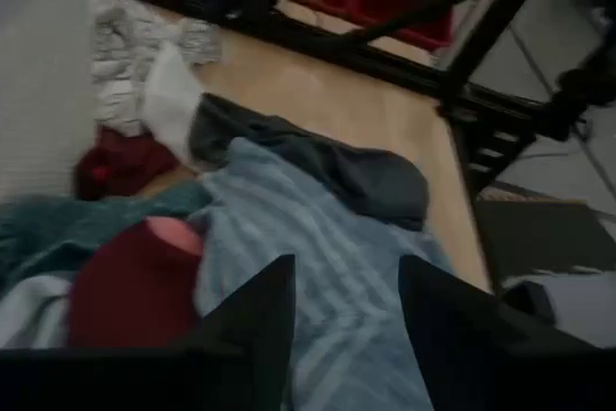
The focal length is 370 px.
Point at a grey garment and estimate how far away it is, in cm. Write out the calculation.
Pixel: (377, 183)
Edge pixels: (193, 124), (428, 200)
Span in the image = sqrt((428 - 193)^2 + (200 - 124)^2) = 247 px
Real span ≈ 26.8 cm
Depth = focal length * real span / span in the image = 370 * 26.8 / 247 = 40.1 cm
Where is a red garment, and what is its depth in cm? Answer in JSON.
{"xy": [121, 164], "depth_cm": 33.8}
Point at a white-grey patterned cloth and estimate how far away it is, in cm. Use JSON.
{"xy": [131, 29], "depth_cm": 45.1}
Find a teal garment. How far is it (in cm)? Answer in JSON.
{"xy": [42, 233], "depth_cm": 23.2}
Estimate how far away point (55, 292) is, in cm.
20.2
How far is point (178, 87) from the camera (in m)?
0.420
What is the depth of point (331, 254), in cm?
22.4
